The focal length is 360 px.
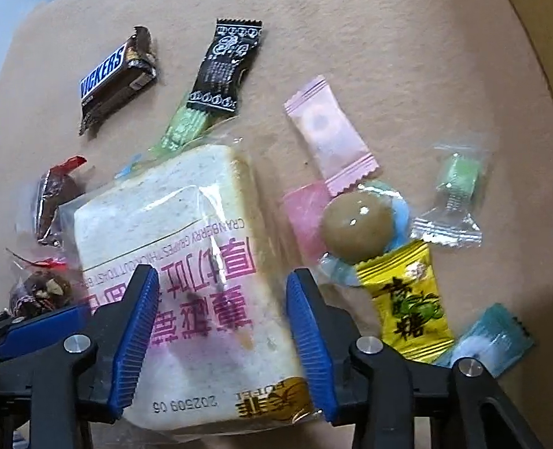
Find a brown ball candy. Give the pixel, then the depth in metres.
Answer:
(358,223), 0.123 metres

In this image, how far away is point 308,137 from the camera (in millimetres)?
144

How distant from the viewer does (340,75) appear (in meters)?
0.142

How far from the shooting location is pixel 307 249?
143 mm

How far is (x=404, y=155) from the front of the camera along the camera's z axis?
0.426ft

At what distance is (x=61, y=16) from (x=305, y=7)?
0.861 ft

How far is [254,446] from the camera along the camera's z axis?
0.143 m

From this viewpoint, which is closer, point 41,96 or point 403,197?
point 403,197

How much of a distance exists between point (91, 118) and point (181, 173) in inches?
4.65

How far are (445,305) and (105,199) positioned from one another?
5.47 inches

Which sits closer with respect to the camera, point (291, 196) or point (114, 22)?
point (291, 196)

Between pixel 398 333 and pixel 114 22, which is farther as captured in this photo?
pixel 114 22

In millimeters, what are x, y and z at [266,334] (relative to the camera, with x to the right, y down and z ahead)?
(-2, 35, 109)

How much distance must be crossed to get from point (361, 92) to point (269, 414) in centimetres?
12.5

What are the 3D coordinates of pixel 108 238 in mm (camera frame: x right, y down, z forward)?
(-65, 7, 129)

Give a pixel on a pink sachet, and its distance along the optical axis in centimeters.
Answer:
(332, 137), 13.9 centimeters

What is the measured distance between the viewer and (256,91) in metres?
0.158

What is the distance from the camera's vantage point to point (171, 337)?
0.115m

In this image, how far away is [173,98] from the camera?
0.589 feet

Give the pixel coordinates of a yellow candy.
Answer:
[410, 307]
